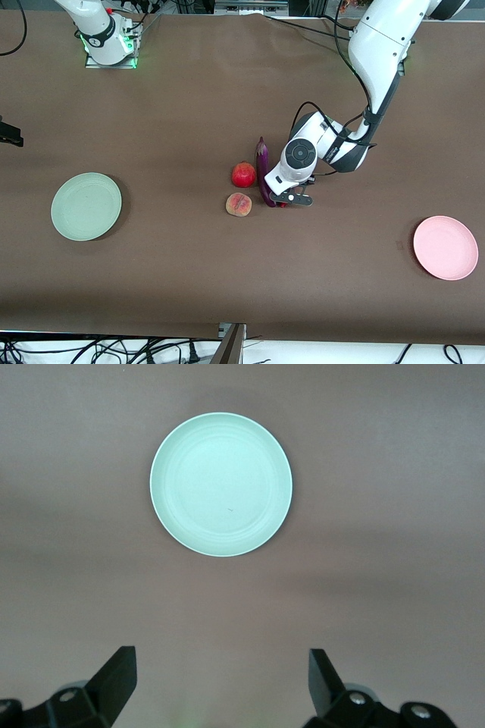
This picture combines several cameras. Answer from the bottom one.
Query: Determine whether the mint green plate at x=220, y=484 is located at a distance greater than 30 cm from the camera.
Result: Yes.
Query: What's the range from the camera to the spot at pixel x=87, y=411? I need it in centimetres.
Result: Maybe 46.3 cm.
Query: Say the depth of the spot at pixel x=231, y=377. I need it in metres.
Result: The depth is 0.446 m.
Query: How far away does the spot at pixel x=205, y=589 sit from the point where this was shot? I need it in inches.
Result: It's about 21.3 in away.
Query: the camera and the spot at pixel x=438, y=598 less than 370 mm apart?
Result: No.
